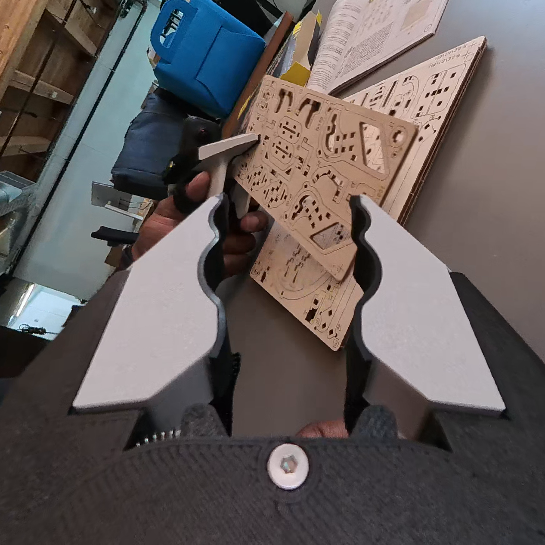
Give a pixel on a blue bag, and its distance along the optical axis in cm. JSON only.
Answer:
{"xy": [203, 52], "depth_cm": 104.0}

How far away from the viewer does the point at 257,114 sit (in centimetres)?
27.6

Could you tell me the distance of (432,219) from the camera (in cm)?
16.4

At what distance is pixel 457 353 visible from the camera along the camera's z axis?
0.240 feet

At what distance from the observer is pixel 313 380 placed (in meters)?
0.202

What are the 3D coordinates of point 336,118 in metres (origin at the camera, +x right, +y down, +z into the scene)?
(0.039, -0.093, 0.194)

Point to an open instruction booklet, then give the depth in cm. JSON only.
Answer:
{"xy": [400, 17], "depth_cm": 27.5}

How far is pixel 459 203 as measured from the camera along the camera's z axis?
15.3cm

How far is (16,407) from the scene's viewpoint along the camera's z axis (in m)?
0.067

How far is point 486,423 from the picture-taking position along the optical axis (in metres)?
0.063

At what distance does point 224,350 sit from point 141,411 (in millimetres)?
19

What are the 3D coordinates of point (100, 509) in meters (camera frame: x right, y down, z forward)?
(-0.022, 0.030, 0.052)

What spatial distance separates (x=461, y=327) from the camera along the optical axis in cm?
7.8
